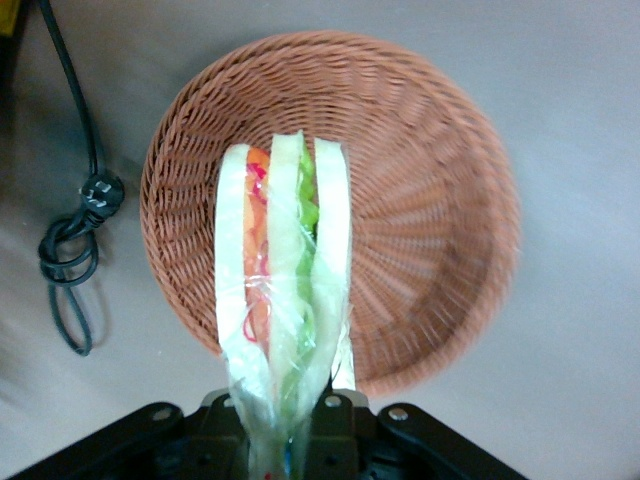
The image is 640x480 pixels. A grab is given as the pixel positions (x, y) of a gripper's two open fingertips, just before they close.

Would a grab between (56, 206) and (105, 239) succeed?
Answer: Yes

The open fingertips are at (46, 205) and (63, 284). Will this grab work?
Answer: No

